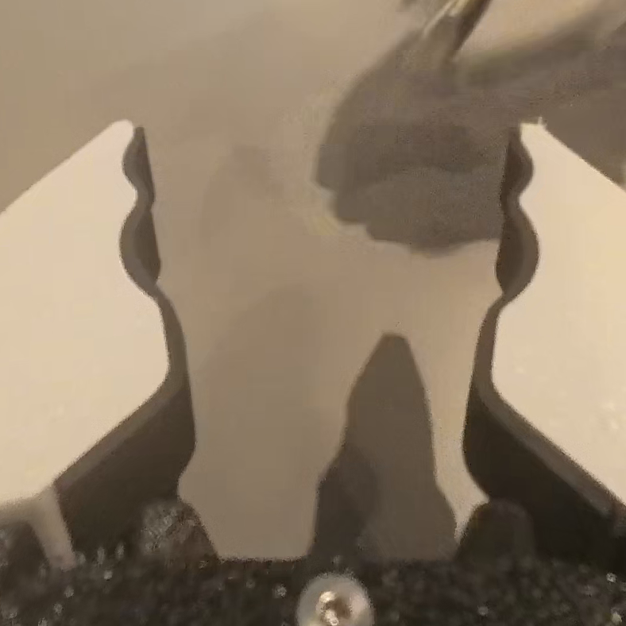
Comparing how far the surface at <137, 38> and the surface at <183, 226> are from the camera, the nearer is the surface at <183, 226>.
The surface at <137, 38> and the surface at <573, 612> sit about 26.6 centimeters from each other.
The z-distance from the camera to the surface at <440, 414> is 18.6 centimeters.
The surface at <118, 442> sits 7.1 centimeters from the camera.
